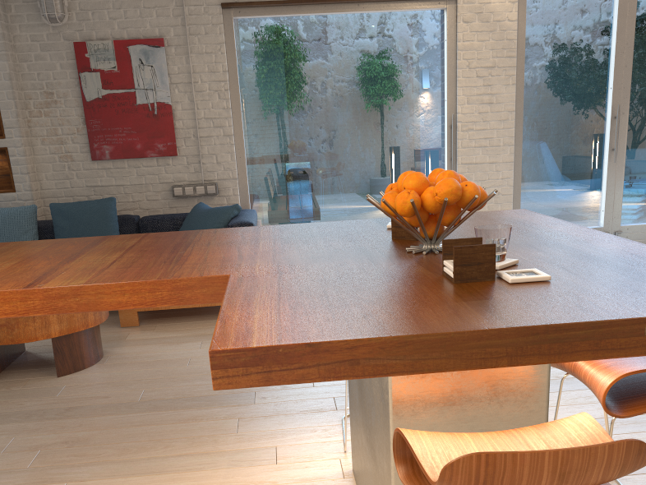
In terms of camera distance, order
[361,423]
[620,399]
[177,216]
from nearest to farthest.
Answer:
1. [620,399]
2. [361,423]
3. [177,216]

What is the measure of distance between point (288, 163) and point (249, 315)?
17.9 feet

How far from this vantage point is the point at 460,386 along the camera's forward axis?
5.20ft

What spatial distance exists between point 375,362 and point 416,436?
0.79ft

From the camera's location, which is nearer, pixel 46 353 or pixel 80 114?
pixel 46 353

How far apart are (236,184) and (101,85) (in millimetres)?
1377

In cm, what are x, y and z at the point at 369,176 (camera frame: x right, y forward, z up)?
(43, 689, 60)

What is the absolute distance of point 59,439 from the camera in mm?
3154

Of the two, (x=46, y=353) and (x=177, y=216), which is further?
(x=177, y=216)

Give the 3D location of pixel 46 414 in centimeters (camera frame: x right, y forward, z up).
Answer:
(-137, 348, -84)

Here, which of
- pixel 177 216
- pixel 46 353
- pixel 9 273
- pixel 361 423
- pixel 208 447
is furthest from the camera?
pixel 177 216

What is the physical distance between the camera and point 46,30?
253 inches

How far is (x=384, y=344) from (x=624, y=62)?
6474 mm

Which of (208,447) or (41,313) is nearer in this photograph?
(41,313)

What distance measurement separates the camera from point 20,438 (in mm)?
3191

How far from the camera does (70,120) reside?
6539 millimetres

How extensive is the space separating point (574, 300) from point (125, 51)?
5767 mm

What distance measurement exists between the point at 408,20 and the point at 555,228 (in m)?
4.76

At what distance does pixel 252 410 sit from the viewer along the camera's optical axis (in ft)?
11.1

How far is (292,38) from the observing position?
6678 mm

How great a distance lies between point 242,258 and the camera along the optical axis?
6.91 ft

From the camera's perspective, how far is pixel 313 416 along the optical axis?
3.25 meters

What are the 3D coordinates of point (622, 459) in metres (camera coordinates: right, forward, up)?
(0.48, 1.10, -0.34)
